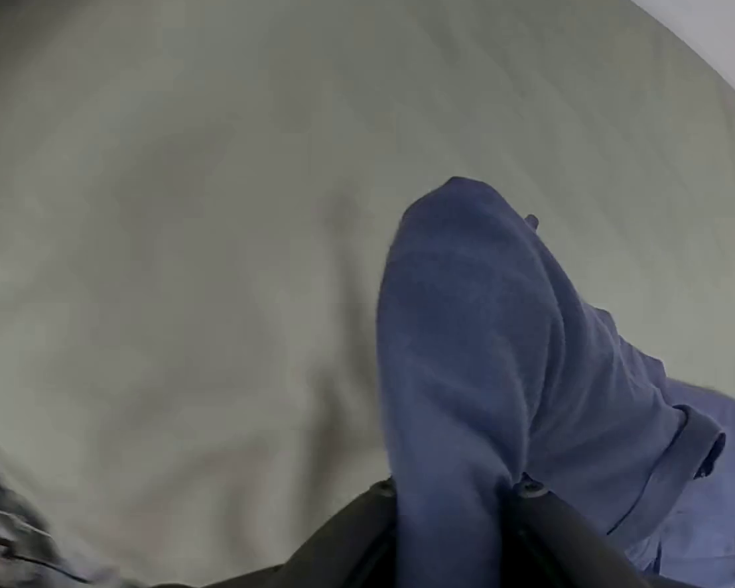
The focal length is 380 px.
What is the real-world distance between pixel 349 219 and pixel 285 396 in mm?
90

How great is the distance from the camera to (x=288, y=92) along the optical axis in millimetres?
206

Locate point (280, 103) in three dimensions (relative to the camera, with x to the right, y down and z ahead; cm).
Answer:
(-5.5, -11.0, 20.3)

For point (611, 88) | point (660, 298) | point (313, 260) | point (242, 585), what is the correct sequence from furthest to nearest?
point (611, 88), point (660, 298), point (313, 260), point (242, 585)

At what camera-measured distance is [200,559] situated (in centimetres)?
12.6

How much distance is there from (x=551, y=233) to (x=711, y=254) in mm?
218

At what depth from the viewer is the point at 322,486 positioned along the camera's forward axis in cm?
14.6

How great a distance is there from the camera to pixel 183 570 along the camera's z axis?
0.12 m

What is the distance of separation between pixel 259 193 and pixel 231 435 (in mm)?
113

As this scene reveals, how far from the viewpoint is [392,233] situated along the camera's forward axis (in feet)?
0.62

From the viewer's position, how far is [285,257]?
176 millimetres

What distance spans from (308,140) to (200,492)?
17.9cm

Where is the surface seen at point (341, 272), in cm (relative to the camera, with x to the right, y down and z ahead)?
(-1.3, -1.0, 17.9)

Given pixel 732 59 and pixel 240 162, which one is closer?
pixel 240 162

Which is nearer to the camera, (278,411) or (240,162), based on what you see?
(278,411)

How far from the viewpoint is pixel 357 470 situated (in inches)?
5.93

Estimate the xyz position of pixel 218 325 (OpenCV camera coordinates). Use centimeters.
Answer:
(-6.6, 1.3, 16.0)

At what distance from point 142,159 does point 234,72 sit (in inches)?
3.10

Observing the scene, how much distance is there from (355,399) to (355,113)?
0.16 meters

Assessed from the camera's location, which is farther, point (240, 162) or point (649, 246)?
point (649, 246)

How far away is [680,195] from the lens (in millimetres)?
272

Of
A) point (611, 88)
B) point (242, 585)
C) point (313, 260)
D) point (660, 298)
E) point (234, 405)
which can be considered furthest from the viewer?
point (611, 88)

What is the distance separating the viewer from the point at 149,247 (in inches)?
6.46
